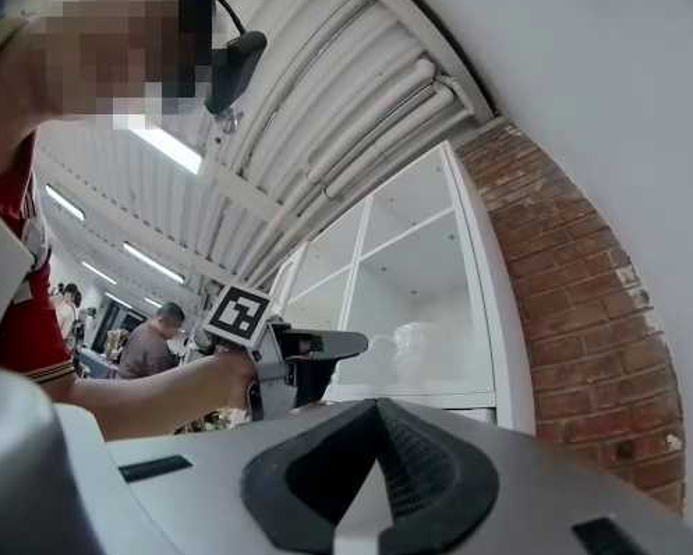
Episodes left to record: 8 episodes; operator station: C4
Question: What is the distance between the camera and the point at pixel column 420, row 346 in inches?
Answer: ~10.8 inches

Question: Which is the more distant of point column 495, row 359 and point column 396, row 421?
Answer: point column 495, row 359

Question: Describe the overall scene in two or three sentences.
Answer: A person in a red top holds a gripper device with a black-and-white square marker beside a white cabinet containing a white pitcher-like vessel. A brick wall is on the right, and the ceiling is white and corrugated with pipes and long lights. Other people are visible in the background on the left.

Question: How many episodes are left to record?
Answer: 8 episodes

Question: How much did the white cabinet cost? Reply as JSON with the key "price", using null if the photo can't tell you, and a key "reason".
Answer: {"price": null, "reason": "The photo does not show what the cabinet cost."}

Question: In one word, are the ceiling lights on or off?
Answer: On

